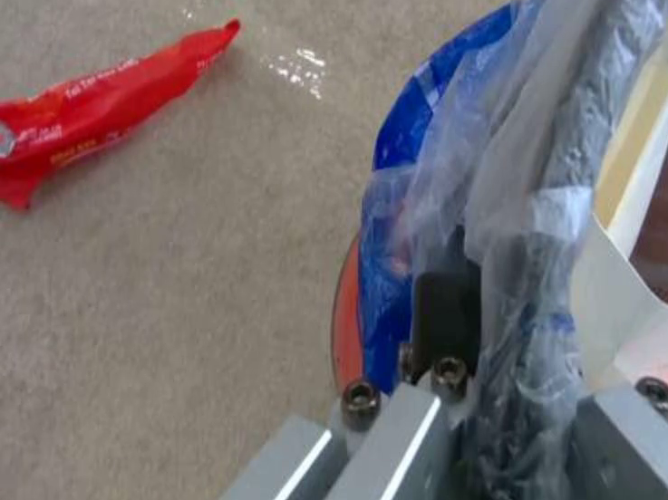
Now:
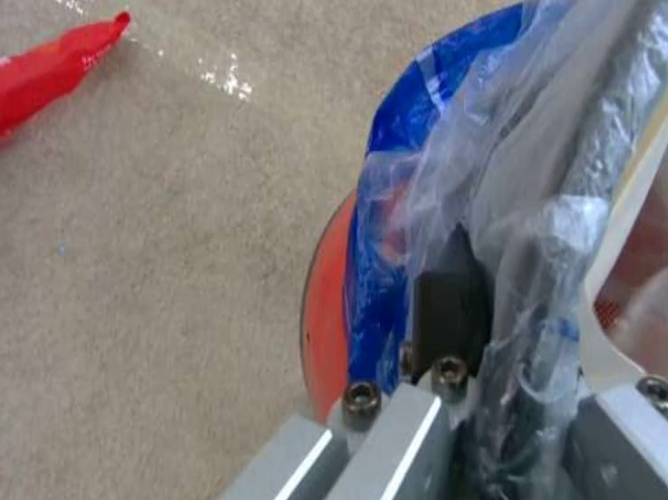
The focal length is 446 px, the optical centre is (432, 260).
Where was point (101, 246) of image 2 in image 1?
[205, 244]
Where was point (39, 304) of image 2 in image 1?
[149, 295]
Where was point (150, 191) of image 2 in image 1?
[249, 193]
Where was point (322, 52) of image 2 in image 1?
[411, 66]
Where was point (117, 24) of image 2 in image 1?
[228, 31]
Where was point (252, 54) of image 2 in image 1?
[346, 64]
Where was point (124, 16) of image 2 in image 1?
[234, 24]
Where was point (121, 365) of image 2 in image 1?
[218, 361]
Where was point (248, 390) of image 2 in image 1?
[335, 398]
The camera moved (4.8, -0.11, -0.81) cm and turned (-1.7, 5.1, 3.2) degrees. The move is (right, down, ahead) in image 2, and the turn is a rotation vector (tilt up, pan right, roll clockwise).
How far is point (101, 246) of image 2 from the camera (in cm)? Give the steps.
Same point in image 1: (205, 244)
Lens distortion: small
Corrected for the turn = (205, 244) rotated by (1.7, -5.1, -3.2) degrees = (151, 244)
Parallax in x = 151 − 101 = 50 px
Pixels from centre = 151 − 432 = -281 px
Depth = (focal length × move right − pixels from centre × move ahead) / parallax = (446 × 4.8 − (-281) × (-0.81)) / 50 = (2140.8 − 227.61) / 50 = 1913.19 / 50 = 38.3 cm
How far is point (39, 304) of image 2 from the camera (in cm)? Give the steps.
Same point in image 1: (149, 295)
Lens distortion: small, but non-square pixels can throw off triangulation
Depth by eye ≈ 34.7 cm
